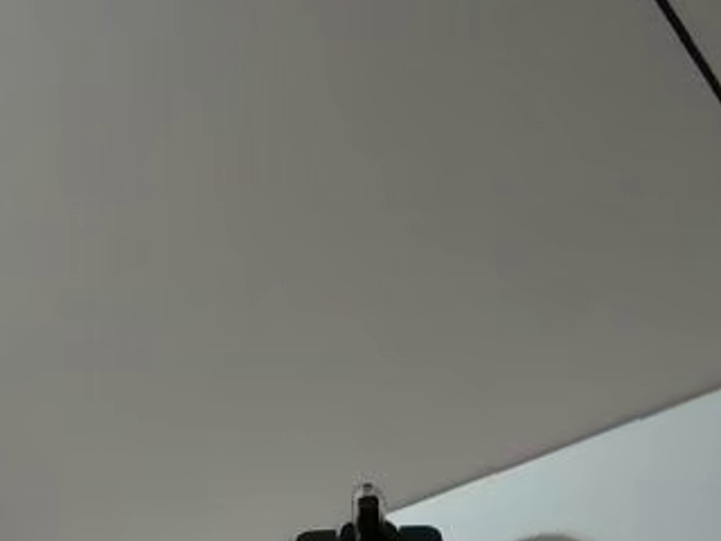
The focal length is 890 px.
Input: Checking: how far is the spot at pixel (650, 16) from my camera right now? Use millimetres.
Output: 407 millimetres
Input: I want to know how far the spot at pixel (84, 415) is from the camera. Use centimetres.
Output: 65 centimetres
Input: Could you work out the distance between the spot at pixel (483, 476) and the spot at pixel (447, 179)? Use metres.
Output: 0.24 metres
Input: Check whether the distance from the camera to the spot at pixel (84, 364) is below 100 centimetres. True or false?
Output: true
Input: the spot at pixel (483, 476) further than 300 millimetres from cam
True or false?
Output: true
